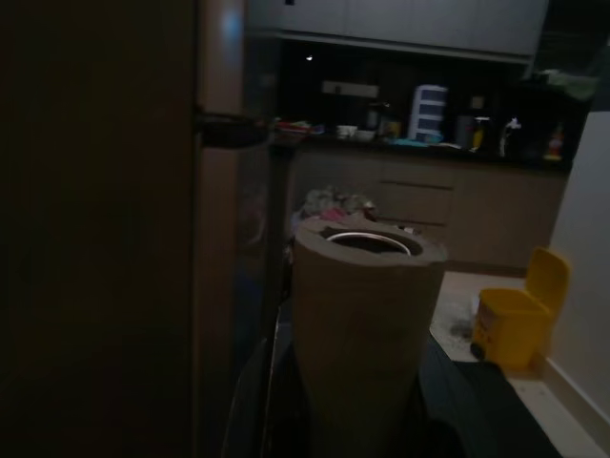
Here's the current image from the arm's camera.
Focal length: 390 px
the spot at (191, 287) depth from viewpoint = 0.544 meters.
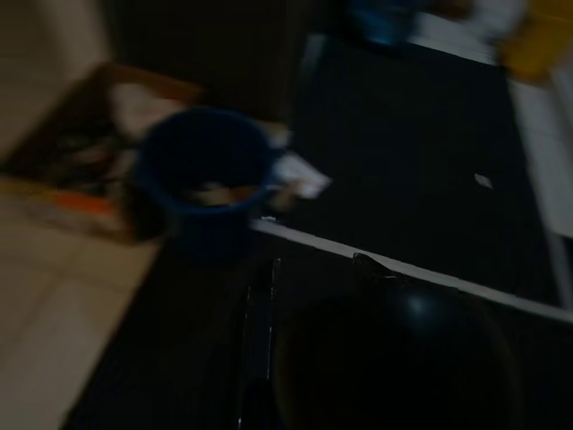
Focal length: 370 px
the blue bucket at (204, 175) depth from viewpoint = 0.930 meters.
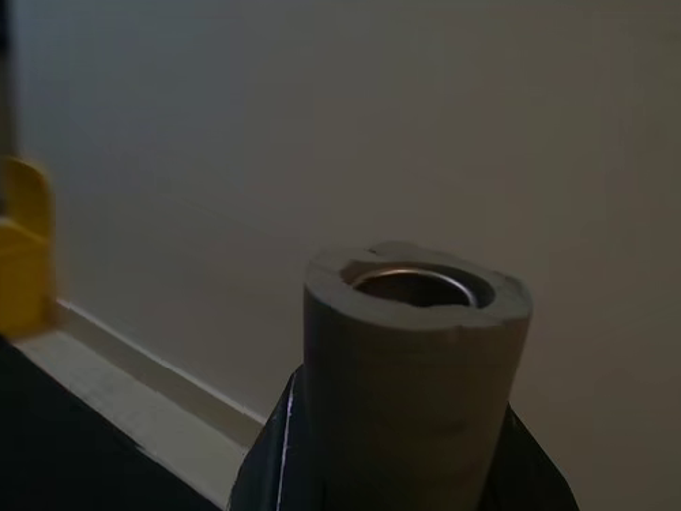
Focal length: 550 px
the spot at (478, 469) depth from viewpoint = 0.065 meters.
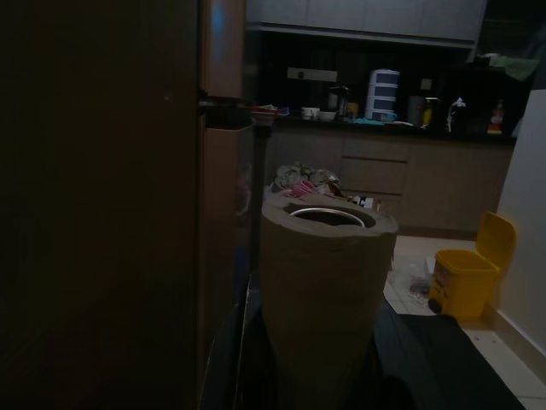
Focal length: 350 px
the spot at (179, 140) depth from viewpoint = 0.494 meters.
